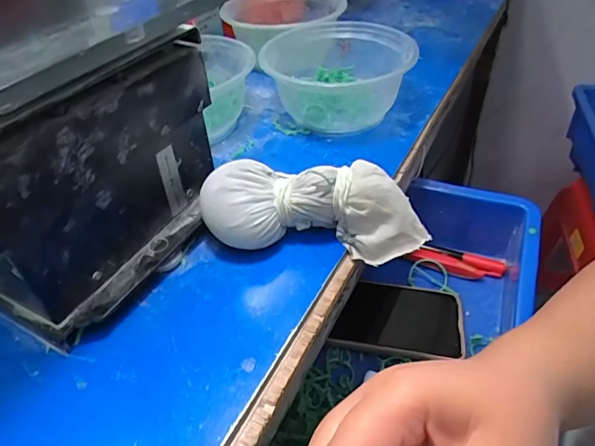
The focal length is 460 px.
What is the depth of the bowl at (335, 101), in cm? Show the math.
Edges: (258, 58), (418, 58)
True size ≈ 14.9 cm
Size in pixels = 418 - 258 = 160 px
Depth = focal length · true size / size in pixels = 460 · 14.9 / 160 = 42.8 cm
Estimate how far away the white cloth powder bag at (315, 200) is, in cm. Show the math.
Edges: (199, 203), (428, 231)
True size ≈ 15.2 cm
Size in pixels = √((428 - 199)² + (231 - 203)²) = 231 px
Depth = focal length · true size / size in pixels = 460 · 15.2 / 231 = 30.3 cm
